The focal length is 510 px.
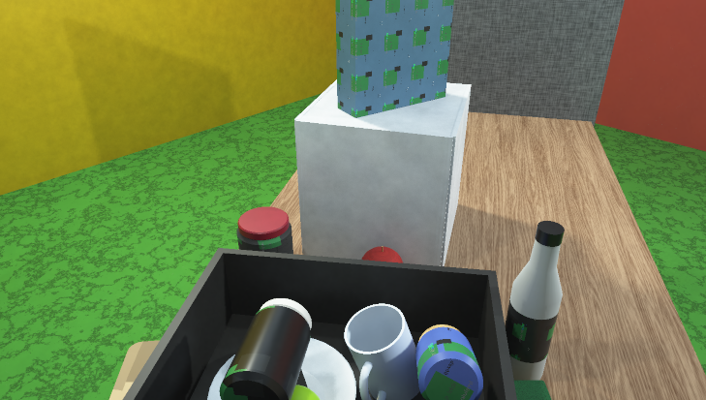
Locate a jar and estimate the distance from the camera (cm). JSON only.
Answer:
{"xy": [267, 362], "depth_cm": 52.0}

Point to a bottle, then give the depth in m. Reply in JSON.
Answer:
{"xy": [535, 305], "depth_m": 0.627}

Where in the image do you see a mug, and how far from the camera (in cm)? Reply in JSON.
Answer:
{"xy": [386, 362], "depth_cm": 60.8}

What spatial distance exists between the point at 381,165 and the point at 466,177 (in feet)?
1.502

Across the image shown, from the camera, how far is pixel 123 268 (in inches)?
78.81

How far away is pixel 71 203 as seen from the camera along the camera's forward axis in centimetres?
243.2

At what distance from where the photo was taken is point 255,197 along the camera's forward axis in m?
2.484

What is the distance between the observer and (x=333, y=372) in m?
0.690

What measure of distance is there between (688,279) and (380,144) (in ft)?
5.639

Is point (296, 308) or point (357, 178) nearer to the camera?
point (296, 308)

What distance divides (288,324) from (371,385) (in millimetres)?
150

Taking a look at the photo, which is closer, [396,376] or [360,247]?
[396,376]

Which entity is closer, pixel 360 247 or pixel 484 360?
pixel 484 360

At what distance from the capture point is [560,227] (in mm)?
604

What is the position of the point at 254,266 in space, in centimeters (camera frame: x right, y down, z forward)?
(-14.5, 9.8, 75.3)

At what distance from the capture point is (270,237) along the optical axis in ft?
2.615

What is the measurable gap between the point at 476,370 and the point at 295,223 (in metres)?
0.563

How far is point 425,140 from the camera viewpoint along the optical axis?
0.766m

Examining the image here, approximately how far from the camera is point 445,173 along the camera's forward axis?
0.783 m

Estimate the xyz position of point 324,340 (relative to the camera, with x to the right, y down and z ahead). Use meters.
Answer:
(-0.041, 0.206, 0.758)
